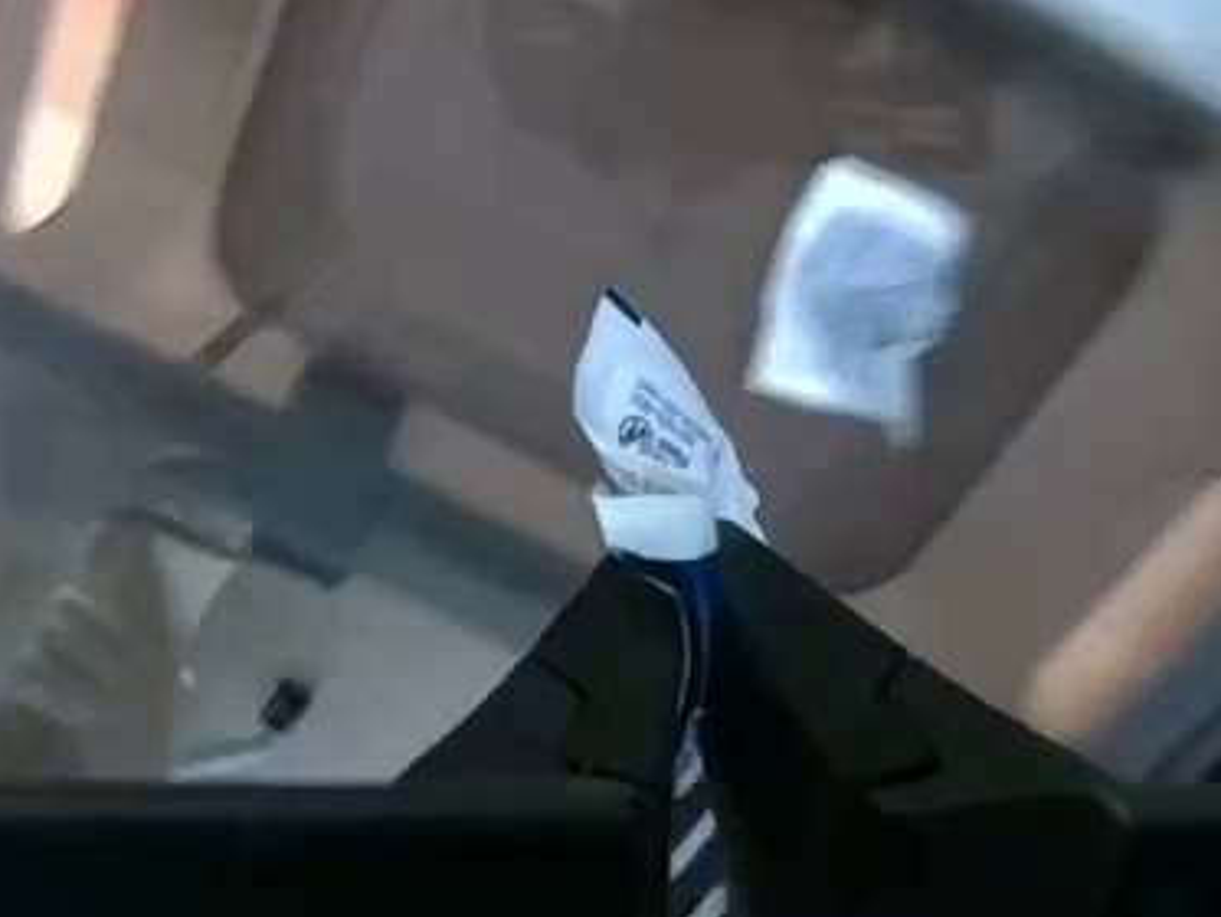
1. Would the thin white packet at x=862, y=293 go between two walls 9 cm apart?
A: Yes
B: No
A
2. the depth at the thin white packet at x=862, y=293?
A: 10.2 cm
B: 4.9 cm
C: 21.3 cm
C
